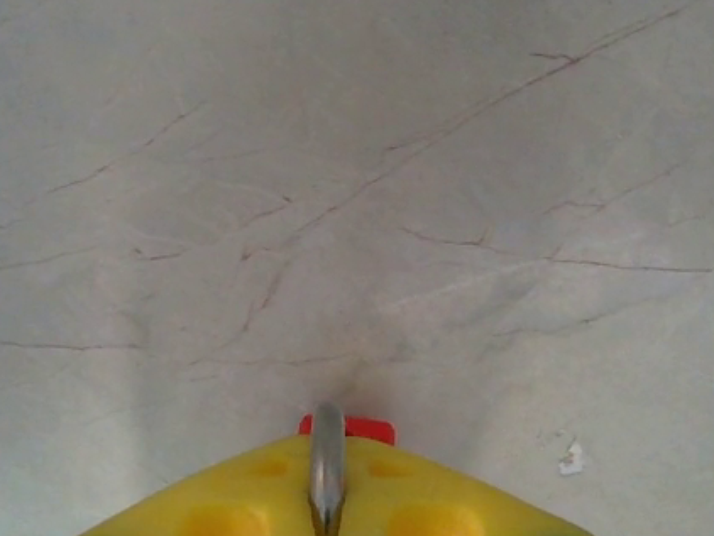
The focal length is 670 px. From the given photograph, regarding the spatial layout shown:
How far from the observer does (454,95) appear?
12.4 centimetres

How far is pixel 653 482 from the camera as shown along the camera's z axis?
0.160 meters

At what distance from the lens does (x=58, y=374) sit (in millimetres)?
166

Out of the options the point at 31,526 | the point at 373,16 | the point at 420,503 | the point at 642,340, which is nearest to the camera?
the point at 420,503

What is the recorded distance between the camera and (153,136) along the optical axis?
134 mm

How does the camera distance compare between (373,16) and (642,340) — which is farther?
(642,340)

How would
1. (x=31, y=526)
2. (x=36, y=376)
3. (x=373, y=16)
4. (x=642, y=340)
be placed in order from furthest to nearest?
(x=31, y=526)
(x=36, y=376)
(x=642, y=340)
(x=373, y=16)

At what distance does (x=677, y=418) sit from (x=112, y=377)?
132 millimetres

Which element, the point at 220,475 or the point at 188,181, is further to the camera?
the point at 188,181

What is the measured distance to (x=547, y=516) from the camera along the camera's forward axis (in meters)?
0.072

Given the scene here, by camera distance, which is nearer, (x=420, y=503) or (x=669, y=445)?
(x=420, y=503)

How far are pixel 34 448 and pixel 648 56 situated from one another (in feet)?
0.575

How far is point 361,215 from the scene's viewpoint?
13.7 cm

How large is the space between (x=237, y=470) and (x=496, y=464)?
0.098 meters

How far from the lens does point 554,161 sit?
0.128 metres

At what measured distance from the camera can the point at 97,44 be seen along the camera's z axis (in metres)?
0.126

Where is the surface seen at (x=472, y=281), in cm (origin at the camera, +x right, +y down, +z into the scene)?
(2.4, 0.3, 14.1)

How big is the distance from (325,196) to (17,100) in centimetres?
6.8

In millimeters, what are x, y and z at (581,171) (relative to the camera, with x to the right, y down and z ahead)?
(43, -19, 128)

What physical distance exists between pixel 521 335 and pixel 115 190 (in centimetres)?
9.3

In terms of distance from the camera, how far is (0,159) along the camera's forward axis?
140mm

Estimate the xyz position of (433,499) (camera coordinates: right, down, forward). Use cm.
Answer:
(0.8, 2.5, 7.4)

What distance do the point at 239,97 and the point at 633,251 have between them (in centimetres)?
8.4
